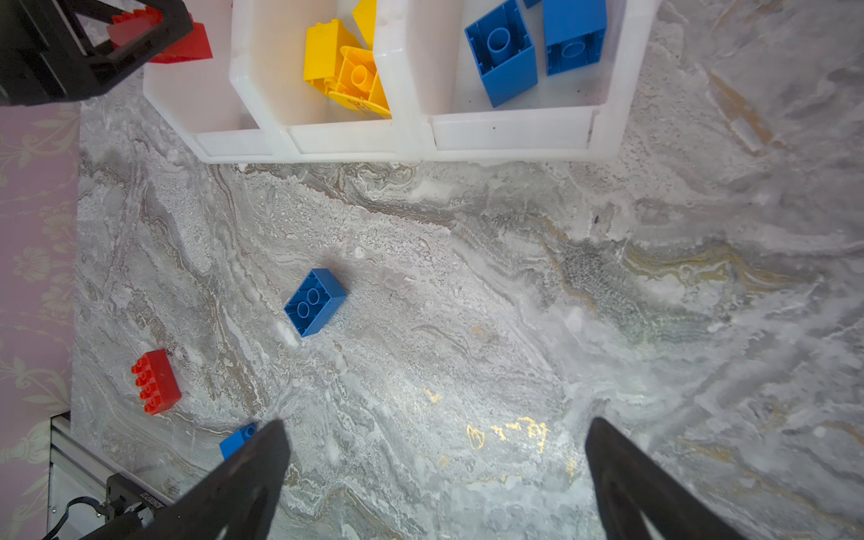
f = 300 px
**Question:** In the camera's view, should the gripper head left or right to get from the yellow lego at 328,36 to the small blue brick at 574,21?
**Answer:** Right.

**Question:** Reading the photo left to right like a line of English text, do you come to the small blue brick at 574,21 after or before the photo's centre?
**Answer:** After.

